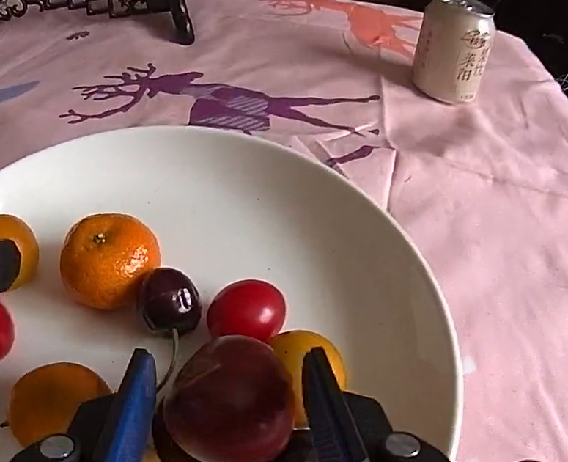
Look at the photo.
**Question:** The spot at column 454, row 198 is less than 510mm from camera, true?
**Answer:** yep

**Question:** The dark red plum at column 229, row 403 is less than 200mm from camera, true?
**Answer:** yep

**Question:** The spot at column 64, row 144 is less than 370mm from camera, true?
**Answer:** yep

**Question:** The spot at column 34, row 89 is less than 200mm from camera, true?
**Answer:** nope

